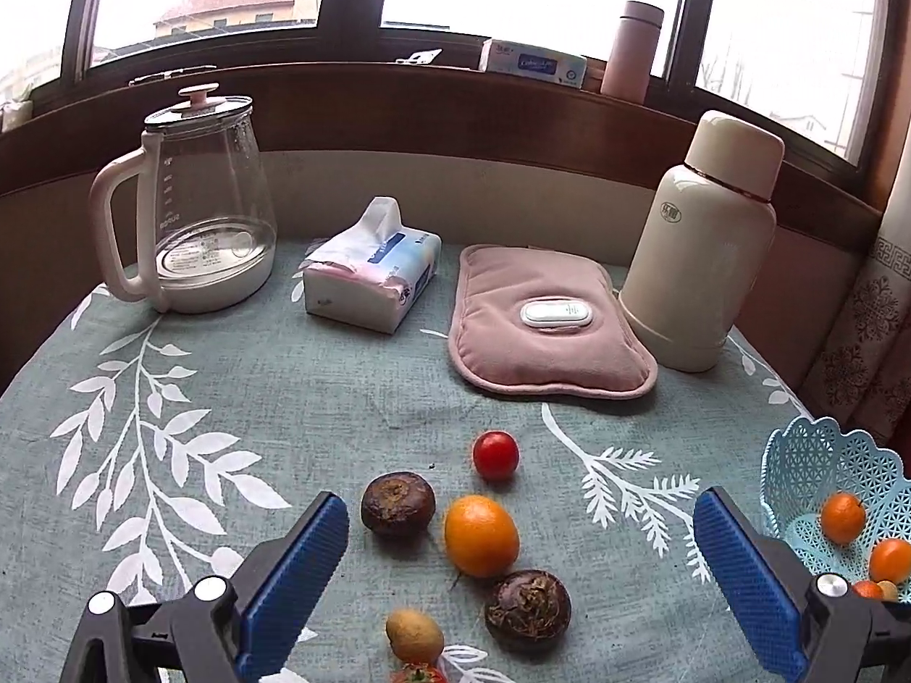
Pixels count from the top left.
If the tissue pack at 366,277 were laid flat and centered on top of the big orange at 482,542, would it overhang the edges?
Yes
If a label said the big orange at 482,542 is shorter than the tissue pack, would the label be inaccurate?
No
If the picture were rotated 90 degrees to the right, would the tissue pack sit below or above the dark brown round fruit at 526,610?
Above
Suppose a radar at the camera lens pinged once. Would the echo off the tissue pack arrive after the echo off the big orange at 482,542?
Yes
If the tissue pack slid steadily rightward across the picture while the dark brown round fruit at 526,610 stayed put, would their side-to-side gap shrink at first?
Yes
